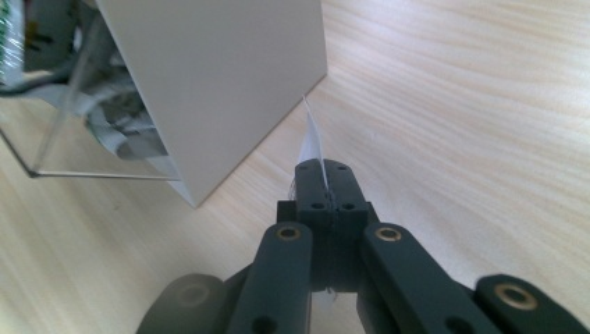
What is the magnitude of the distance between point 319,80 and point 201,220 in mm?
119

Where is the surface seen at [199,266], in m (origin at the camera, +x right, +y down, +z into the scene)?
(-0.050, 0.052, 0.158)

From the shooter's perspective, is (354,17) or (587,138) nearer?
(587,138)

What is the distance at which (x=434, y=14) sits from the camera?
22.3 centimetres

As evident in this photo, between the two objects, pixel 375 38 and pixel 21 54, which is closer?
pixel 21 54

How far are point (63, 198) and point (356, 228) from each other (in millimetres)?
206

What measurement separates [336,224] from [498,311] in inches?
1.55

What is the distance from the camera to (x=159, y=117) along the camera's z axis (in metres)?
0.123

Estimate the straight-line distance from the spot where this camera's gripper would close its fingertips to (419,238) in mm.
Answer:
68

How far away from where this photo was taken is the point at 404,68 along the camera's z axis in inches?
7.94

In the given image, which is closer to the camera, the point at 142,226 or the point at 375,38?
the point at 142,226

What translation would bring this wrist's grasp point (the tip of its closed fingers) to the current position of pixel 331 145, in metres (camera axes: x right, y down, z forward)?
(0.014, -0.019, 0.070)

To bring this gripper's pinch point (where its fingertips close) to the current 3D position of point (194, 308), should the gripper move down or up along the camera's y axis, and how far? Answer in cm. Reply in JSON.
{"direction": "down", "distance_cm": 1.8}

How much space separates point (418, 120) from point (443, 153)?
0.026 metres

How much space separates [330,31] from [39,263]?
9.74 inches

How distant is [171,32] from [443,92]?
15.7 cm

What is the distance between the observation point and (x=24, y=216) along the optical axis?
0.645ft

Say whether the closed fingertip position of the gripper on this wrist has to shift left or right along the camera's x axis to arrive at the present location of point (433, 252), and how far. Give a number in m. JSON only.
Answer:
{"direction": "right", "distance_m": 0.057}

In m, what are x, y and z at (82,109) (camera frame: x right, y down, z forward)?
(-0.092, -0.025, 0.130)

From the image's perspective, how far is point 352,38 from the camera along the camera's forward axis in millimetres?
226

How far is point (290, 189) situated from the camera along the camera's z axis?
171mm

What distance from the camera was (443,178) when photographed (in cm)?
15.9

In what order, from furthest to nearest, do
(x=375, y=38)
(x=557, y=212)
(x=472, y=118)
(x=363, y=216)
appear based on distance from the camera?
(x=375, y=38), (x=472, y=118), (x=557, y=212), (x=363, y=216)

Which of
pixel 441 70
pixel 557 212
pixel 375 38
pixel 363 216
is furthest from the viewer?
pixel 375 38

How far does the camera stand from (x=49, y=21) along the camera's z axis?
0.497 ft

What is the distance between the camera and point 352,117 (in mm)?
190

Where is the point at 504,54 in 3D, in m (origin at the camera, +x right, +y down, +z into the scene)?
(0.135, -0.072, 0.193)
